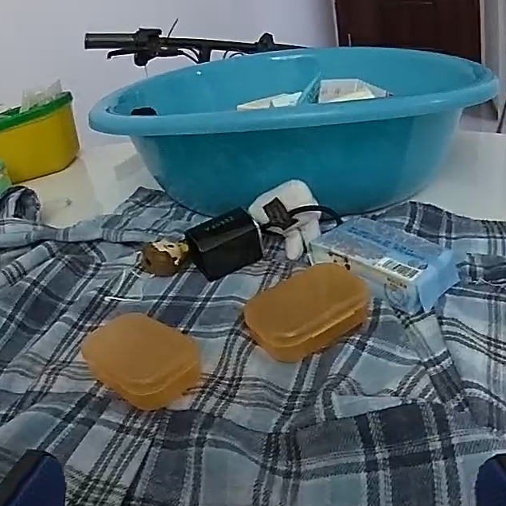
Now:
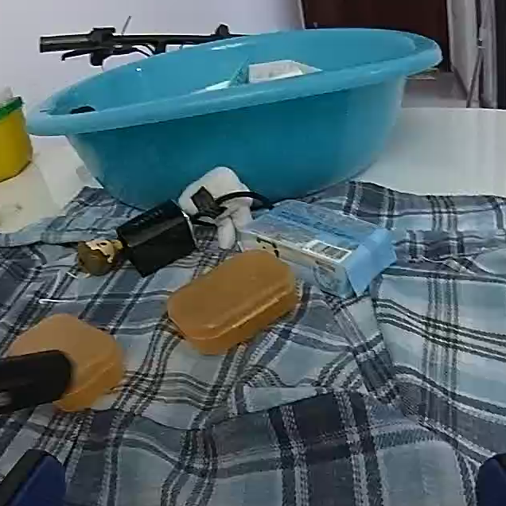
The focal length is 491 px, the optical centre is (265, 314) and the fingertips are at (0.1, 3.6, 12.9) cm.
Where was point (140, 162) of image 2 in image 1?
[207, 168]
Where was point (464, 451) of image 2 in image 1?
out of view
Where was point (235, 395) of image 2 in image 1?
[323, 402]
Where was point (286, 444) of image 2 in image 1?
[371, 449]
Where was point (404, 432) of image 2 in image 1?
[482, 441]
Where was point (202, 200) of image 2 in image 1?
[274, 210]
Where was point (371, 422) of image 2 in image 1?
[452, 431]
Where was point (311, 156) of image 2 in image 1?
[374, 174]
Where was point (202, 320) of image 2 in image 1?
[281, 328]
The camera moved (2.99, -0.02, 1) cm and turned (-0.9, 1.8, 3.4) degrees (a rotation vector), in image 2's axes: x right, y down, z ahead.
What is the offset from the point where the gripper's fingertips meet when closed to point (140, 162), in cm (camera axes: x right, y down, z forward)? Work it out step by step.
In image 1: (207, 168)
Lens distortion: too large to triangulate
Estimated depth ≈ 29.9 cm
Right of the camera ≈ -8.1 cm
Down from the camera ≈ -9.8 cm
From the fingertips = (right, down, depth) − fingertips = (-8.1, -9.8, 29.9) − (0.1, 3.6, 12.9) = (-8.2, -13.4, 17.0) cm
Would the fingertips close on that exact spot? no
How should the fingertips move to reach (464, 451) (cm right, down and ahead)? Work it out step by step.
In image 1: out of view, so can't triangulate
Estimated depth ≈ 15.9 cm
Right of the camera ≈ 7.1 cm
Down from the camera ≈ 4.9 cm
From the fingertips = (right, down, depth) − fingertips = (7.1, 4.9, 15.9) − (0.1, 3.6, 12.9) = (7.0, 1.3, 3.0) cm
Would the fingertips close on that exact spot? no
